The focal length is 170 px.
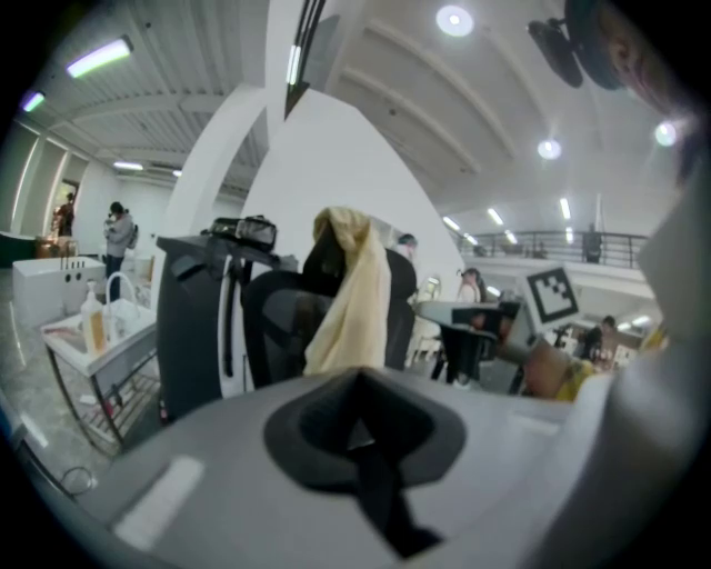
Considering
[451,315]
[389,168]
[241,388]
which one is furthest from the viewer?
[389,168]

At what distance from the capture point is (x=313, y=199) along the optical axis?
1.903 metres

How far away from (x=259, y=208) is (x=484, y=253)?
606.6 centimetres

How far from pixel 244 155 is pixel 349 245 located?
10.091ft

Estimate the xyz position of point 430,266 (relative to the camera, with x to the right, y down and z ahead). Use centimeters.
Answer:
(126.8, -31.6, 274.0)

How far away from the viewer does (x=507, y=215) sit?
4.048 metres

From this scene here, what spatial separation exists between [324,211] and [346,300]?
0.656 feet

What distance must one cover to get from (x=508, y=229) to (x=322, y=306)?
6.503 m

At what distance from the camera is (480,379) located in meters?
0.148

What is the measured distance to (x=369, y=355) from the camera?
33.2 cm

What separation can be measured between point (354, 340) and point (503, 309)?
242mm

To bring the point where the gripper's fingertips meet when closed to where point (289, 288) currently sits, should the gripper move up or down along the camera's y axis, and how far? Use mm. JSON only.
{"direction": "up", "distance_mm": 45}

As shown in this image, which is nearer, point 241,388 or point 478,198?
point 241,388

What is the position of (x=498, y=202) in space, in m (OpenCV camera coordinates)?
(4.347, -2.518, 3.939)

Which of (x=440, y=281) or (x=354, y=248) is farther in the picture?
(x=440, y=281)

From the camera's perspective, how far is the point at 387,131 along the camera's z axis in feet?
13.003

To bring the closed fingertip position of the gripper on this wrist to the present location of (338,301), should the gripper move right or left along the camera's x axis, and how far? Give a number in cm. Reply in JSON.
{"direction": "left", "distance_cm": 4.2}

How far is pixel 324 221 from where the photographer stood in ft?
1.124

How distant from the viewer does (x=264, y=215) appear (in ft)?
5.608

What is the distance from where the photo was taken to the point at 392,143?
4372 mm

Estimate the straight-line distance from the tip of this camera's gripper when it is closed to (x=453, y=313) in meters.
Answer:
0.118

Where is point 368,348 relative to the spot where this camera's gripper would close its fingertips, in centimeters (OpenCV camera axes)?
(1.5, 7.8, 21.9)

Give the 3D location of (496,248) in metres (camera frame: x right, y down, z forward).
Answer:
(4.428, -1.151, 4.373)

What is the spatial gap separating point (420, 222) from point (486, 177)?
4.154 m

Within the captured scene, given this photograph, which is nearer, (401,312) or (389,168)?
(401,312)

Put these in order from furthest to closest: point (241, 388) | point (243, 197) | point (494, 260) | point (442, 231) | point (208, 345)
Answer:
point (494, 260) → point (243, 197) → point (442, 231) → point (241, 388) → point (208, 345)

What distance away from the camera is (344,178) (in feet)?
6.603
